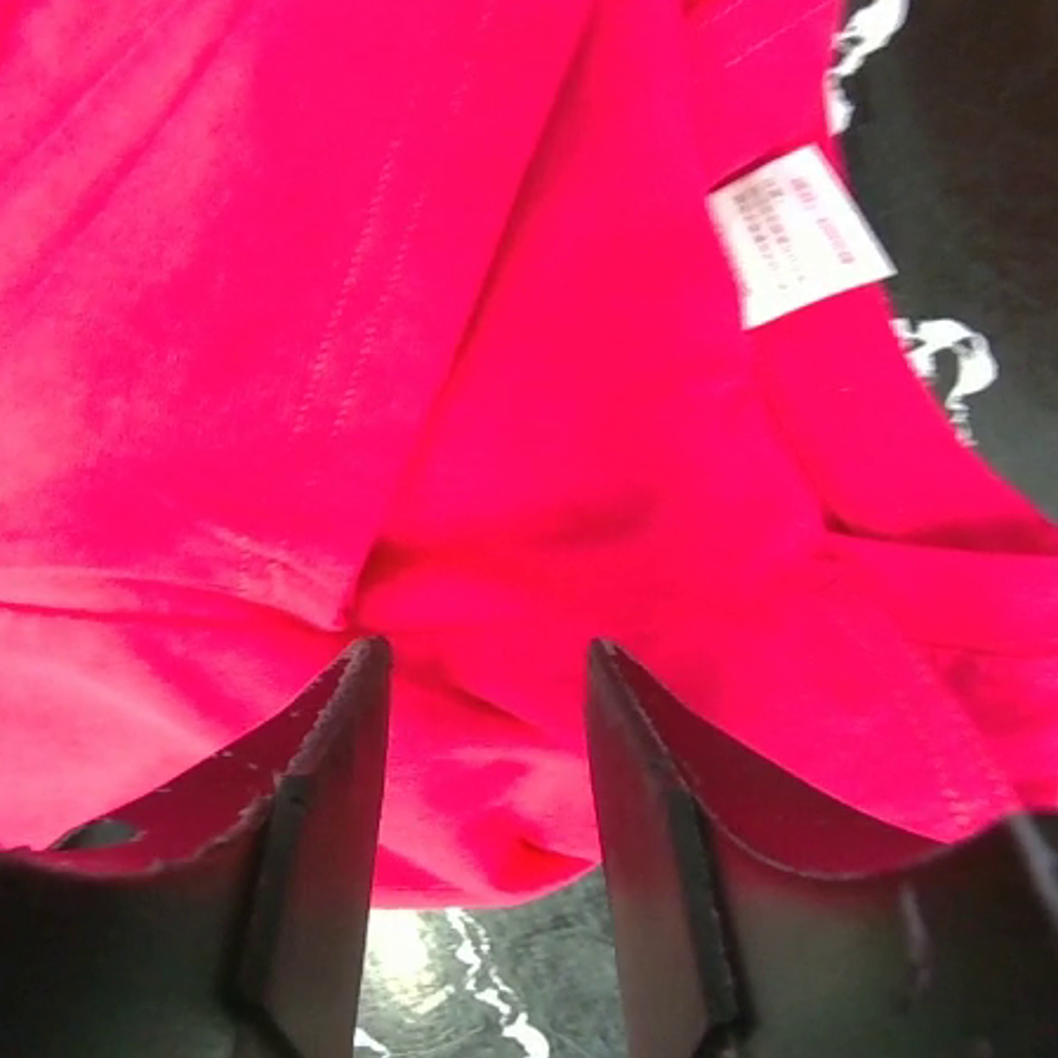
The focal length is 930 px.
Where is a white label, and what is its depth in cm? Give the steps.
Position in the image: (795, 232)
Edge pixels: (769, 164), (820, 301)
Size in the image = sqrt((820 - 769)^2 + (301 - 164)^2) = 146 px
Physical size: about 2.4 cm
Distance = focal length * physical size / size in the image = 930 * 2.4 / 146 = 15.3 cm
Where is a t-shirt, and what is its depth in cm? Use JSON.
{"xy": [203, 321], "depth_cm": 16.3}
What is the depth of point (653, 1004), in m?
0.089
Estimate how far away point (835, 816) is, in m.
0.079
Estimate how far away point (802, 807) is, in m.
0.081
